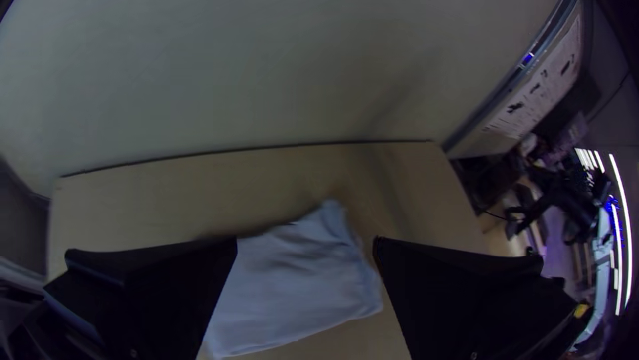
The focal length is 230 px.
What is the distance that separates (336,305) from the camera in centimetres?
39.5

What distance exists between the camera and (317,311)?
0.378 meters

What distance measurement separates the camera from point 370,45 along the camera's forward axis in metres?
0.359

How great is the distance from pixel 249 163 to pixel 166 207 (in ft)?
0.676

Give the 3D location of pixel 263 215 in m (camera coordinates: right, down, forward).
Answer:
(-0.082, 0.064, 0.451)

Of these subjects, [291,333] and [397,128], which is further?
[397,128]

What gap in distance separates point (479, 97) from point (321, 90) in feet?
2.052

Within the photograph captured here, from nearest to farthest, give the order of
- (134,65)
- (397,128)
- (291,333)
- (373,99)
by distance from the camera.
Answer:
(134,65) → (291,333) → (373,99) → (397,128)

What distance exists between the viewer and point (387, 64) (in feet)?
1.347

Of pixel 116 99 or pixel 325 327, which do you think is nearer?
pixel 116 99

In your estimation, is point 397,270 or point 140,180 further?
point 140,180

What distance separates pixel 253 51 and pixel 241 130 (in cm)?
18.5

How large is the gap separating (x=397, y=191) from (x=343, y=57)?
0.395 m

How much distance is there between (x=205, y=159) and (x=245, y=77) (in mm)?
209

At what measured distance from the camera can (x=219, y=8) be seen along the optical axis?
0.228m

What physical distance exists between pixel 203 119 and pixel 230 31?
0.184 metres

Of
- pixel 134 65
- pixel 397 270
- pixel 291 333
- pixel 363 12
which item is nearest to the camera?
pixel 397 270

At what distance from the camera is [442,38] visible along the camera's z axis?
0.363 m

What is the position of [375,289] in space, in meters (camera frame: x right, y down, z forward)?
(0.150, 0.227, 0.436)

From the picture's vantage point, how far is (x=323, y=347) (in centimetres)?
34.6

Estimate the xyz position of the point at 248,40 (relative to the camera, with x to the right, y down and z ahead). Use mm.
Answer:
(-85, -215, 291)

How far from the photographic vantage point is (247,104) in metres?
0.406

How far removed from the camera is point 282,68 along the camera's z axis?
0.359 metres
